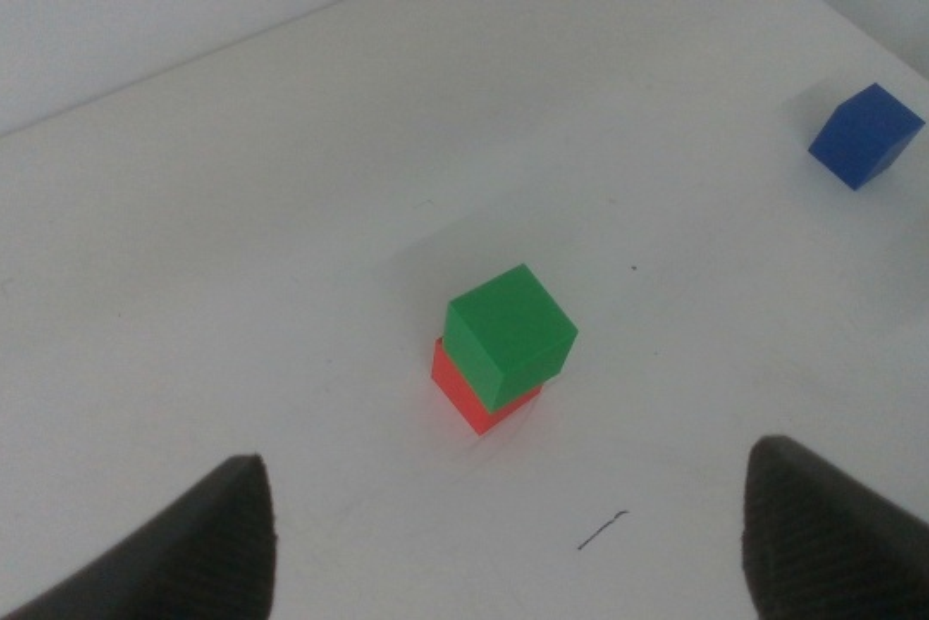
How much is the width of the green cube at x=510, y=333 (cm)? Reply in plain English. It measures about 6.8 cm.
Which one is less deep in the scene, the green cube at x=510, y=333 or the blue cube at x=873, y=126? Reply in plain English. The green cube, it seems.
